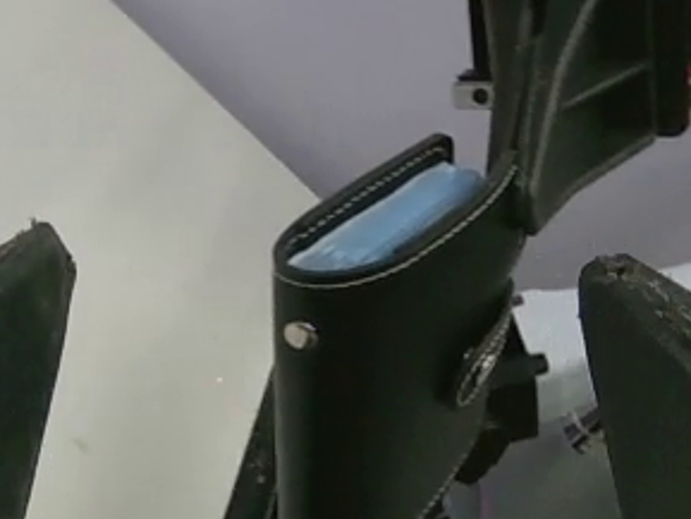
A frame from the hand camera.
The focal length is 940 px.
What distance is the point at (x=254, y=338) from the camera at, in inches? about 24.8 in
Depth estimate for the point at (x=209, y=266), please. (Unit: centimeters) about 64.1 cm
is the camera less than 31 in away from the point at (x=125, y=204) yes
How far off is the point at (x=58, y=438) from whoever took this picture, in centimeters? about 46.3 cm
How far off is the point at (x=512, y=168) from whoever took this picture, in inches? about 9.1 in
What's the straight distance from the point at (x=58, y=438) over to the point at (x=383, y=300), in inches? about 12.4 in
